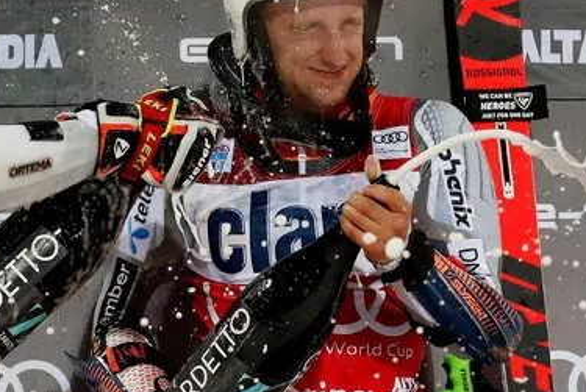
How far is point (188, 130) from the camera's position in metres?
4.58

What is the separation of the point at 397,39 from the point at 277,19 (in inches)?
48.9

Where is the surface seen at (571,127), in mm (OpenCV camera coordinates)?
(619, -153, 5931)

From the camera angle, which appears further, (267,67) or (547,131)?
(547,131)

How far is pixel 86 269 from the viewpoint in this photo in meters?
4.74

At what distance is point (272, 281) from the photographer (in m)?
4.27

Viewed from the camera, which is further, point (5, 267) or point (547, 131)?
point (547, 131)

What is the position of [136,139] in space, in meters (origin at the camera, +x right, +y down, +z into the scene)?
(-0.26, -0.09, 4.45)

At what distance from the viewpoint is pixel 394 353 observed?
478 cm

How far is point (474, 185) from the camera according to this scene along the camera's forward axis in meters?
4.81

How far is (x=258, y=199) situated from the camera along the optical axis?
4.80 m

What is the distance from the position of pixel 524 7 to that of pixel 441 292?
1788 millimetres

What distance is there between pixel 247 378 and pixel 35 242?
526 mm

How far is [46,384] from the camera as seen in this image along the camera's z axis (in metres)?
5.77

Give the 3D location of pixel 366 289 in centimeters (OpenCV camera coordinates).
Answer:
(13, 17, 480)

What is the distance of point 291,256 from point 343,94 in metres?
0.56

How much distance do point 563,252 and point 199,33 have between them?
0.94 meters

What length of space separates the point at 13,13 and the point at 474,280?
1.81 m

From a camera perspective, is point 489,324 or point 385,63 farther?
point 385,63

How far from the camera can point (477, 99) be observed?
5.75 m

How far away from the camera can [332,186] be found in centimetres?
478
